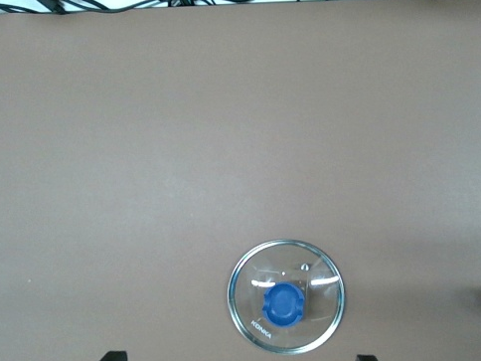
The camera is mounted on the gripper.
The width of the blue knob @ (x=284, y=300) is 5 cm.
